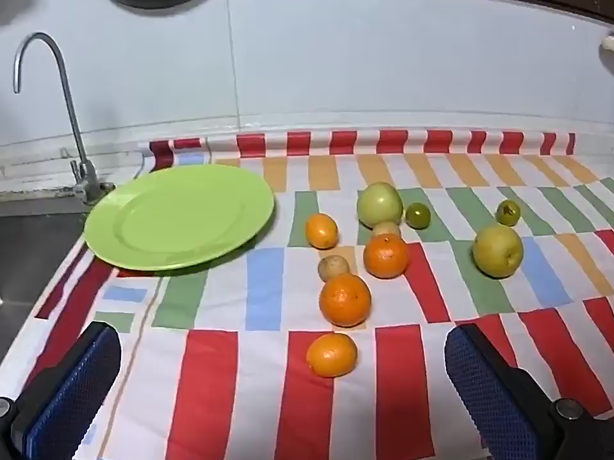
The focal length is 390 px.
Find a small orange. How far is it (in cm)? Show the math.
Pixel: (384, 257)
Opposite edges: (385, 234), (385, 278)
Size in pixels = 278 − 234 = 44 px
Actual size ≈ 3.9 cm
Depth = focal length × actual size / size in pixels = 390 × 3.9 / 44 = 34.6 cm
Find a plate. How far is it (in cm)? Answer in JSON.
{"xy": [182, 216], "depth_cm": 45.1}
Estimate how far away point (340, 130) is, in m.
0.566
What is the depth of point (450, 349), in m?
0.097
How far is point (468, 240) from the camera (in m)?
0.387
